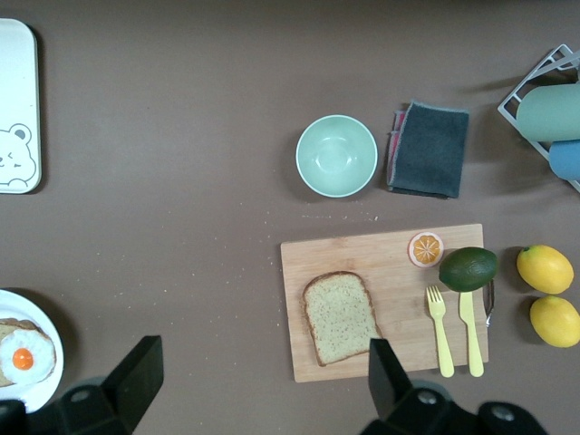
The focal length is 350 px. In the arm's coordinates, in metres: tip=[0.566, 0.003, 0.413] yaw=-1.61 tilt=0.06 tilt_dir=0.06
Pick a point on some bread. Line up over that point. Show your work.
Bread: pixel (343, 326)
Going straight down, the gripper lands at: (284, 240)
Offset right in the picture: about 0.091 m
Offset up in the picture: about -0.138 m
Picture right, in the arm's axes = (cos(yaw), sin(yaw)) = (cos(-1.61), sin(-1.61)) = (-0.039, -0.999)
Picture up, in the arm's axes = (-sin(yaw), cos(yaw)) = (0.999, -0.039)
Move = offset right * picture right + offset up * picture up = 0.091 * (-0.039, -0.999) + (-0.138) * (0.999, -0.039) = (-0.141, -0.086) m
Goal = tip + move = (0.566, 0.003) + (-0.141, -0.086) = (0.425, -0.083) m
Distance to move = sqrt((-0.141)^2 + (-0.086)^2) = 0.165 m
Lined up before the move (within 0.02 m)? 0.165 >= 0.02, so no
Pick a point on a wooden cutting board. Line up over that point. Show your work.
Wooden cutting board: pixel (395, 283)
Going straight down, the gripper lands at: (284, 240)
Offset right in the picture: about 0.180 m
Offset up in the picture: about -0.072 m
Picture right, in the arm's axes = (cos(yaw), sin(yaw)) = (cos(-1.61), sin(-1.61)) = (-0.039, -0.999)
Picture up, in the arm's axes = (-sin(yaw), cos(yaw)) = (0.999, -0.039)
Move = offset right * picture right + offset up * picture up = 0.180 * (-0.039, -0.999) + (-0.072) * (0.999, -0.039) = (-0.079, -0.177) m
Goal = tip + move = (0.566, 0.003) + (-0.079, -0.177) = (0.487, -0.174) m
Distance to move = sqrt((-0.079)^2 + (-0.177)^2) = 0.194 m
Lined up before the move (within 0.02 m)? 0.194 >= 0.02, so no
